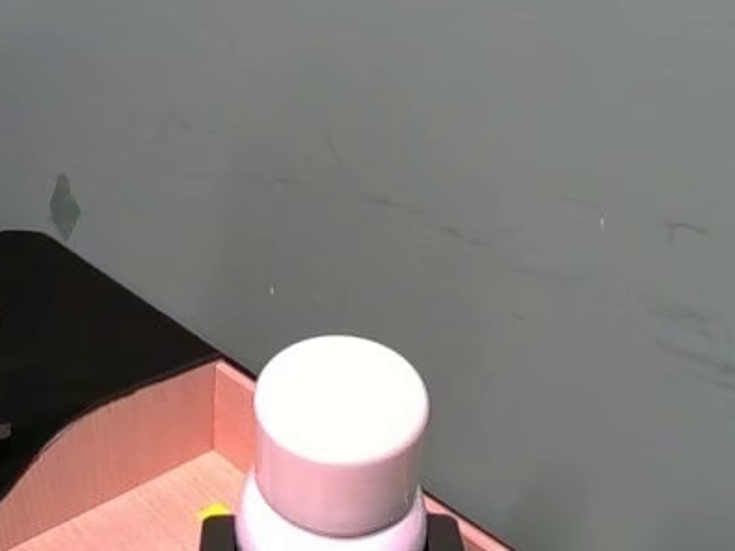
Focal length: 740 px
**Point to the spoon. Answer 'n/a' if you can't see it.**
n/a

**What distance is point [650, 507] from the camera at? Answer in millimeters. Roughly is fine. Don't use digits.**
Four hundred one millimetres.

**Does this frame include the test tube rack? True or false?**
False.

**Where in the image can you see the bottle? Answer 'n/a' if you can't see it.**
[335, 520]

